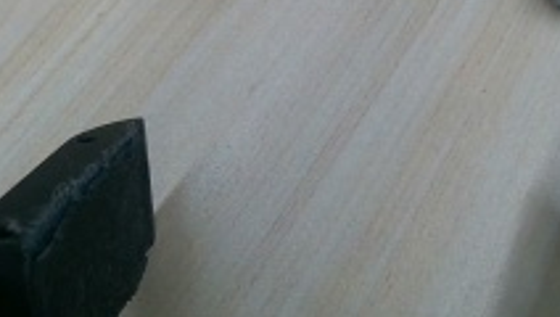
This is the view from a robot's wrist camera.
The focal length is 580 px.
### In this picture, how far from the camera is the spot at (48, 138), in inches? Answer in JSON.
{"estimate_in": 4.6}

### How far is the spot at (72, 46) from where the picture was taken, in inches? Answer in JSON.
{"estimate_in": 5.0}

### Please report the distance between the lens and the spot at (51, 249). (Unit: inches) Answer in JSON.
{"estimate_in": 2.5}

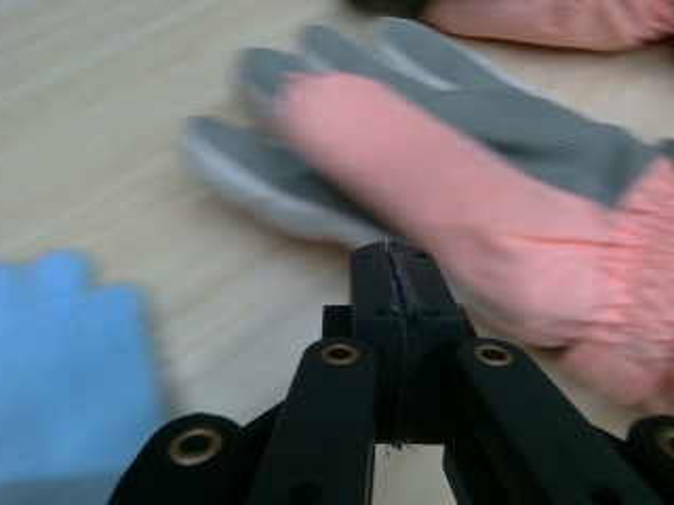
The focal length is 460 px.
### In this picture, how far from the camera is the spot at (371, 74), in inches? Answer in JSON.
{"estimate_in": 7.1}

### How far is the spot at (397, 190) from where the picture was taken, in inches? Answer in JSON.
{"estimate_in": 4.9}

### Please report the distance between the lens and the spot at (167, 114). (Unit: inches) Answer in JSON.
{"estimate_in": 8.0}

